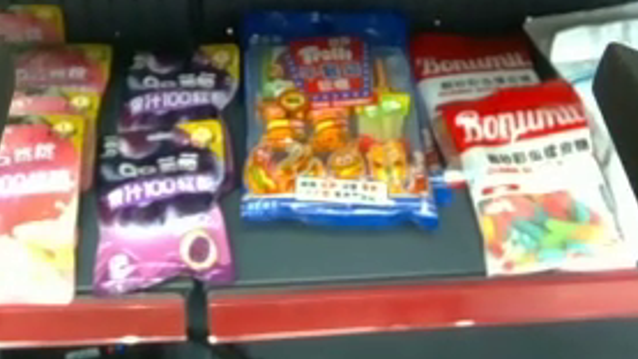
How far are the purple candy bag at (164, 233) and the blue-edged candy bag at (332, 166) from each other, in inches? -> roughly 5.8 in
